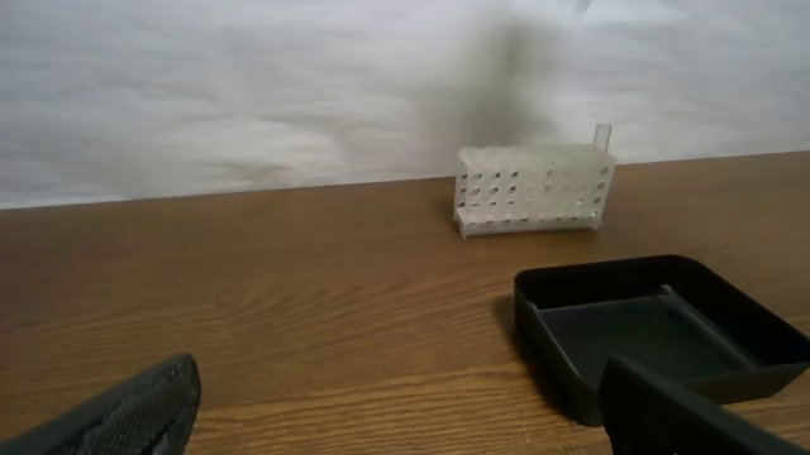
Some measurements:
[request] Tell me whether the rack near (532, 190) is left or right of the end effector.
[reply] right
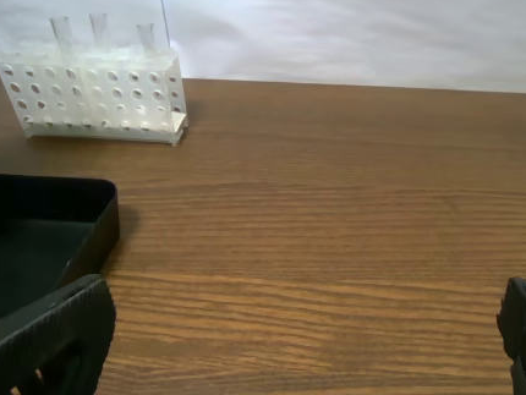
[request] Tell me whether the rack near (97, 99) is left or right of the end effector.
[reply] left
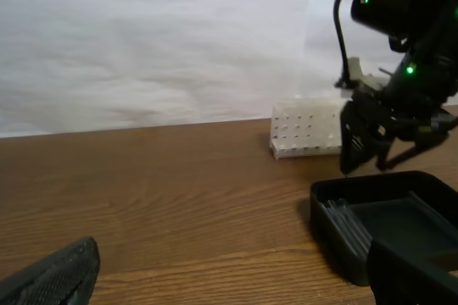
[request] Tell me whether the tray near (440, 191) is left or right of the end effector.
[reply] right
